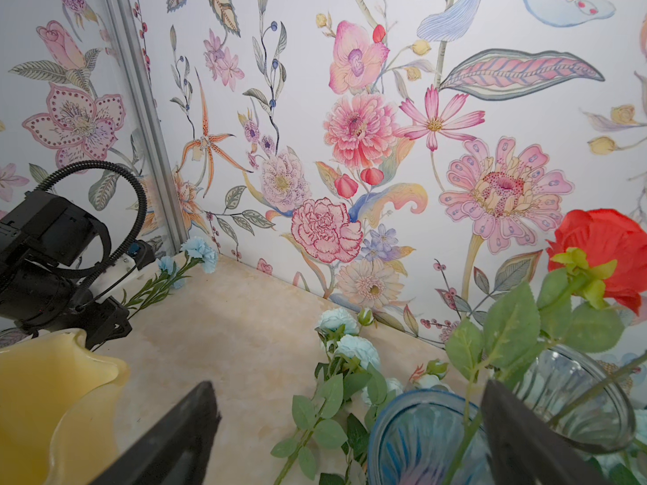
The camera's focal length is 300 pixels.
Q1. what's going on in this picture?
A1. a black robot arm is at the left of a table with artificial-looking flowers and a few vases, in front of a wall covered in a colorful floral print.

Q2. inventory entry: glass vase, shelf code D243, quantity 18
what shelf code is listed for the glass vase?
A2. the shelf code is D243.

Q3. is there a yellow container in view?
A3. yes, there's a yellow one at the lower left.

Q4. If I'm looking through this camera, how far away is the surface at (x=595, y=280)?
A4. 20.8 centimeters.

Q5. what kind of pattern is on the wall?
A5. colorful flowers and leaves

